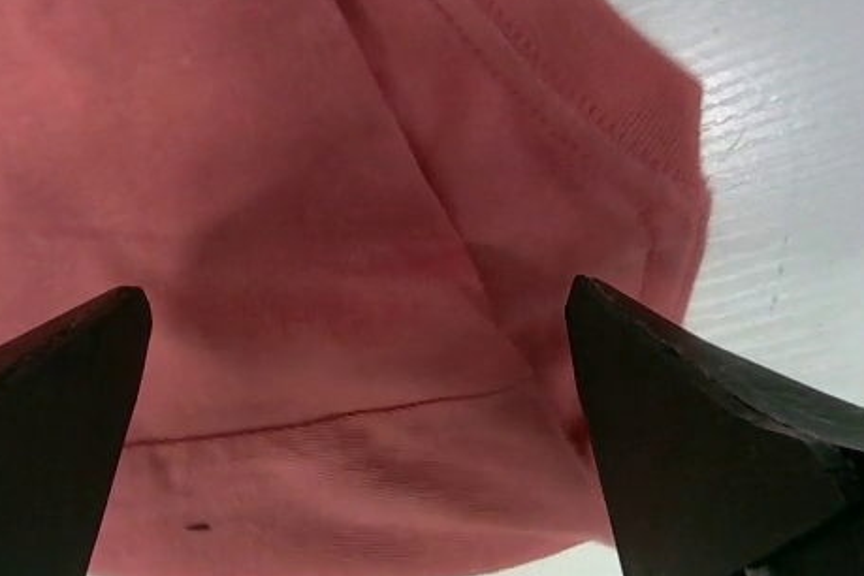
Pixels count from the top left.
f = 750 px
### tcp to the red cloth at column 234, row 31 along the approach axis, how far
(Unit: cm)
Roughly 3.9 cm

